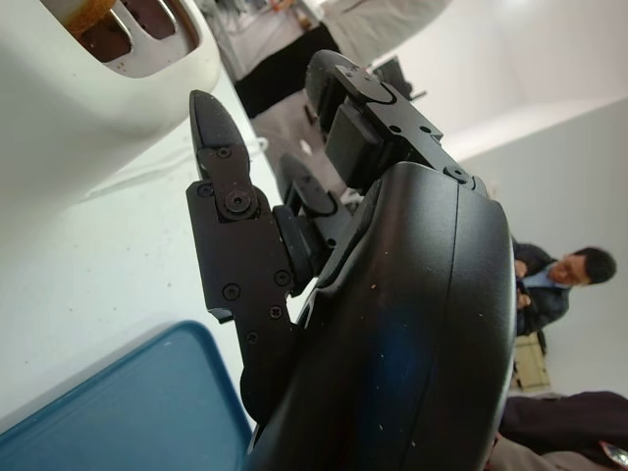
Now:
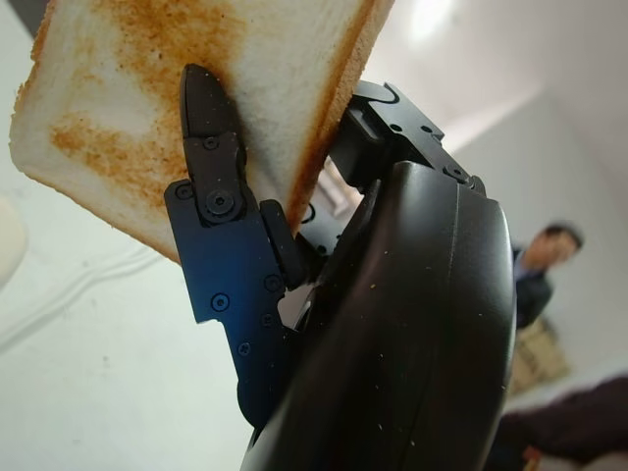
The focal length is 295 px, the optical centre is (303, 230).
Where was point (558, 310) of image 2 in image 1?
[561, 328]
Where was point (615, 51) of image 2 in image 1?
out of view
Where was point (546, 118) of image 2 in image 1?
[622, 134]
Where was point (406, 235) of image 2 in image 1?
on the gripper
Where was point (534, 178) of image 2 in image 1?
[587, 193]
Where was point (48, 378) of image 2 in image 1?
[155, 226]
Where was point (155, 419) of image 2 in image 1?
hidden
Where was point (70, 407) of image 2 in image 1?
[169, 257]
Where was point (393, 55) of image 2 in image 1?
[484, 20]
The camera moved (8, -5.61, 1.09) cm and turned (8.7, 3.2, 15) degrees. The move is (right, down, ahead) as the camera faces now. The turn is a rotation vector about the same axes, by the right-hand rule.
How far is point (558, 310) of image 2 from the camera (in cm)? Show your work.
Match in image 1: (561, 328)
Lens distortion: small
With the camera's turn undone = (561, 328) rotated by (-8.7, -3.2, -15) degrees = (566, 304)
Disparity in x = 566 - 558 = 8 px, too small to triangulate
Estimated depth ≈ 255.9 cm
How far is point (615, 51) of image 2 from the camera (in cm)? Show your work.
Match in image 1: out of view, so can't triangulate
Estimated depth ≈ 197.2 cm
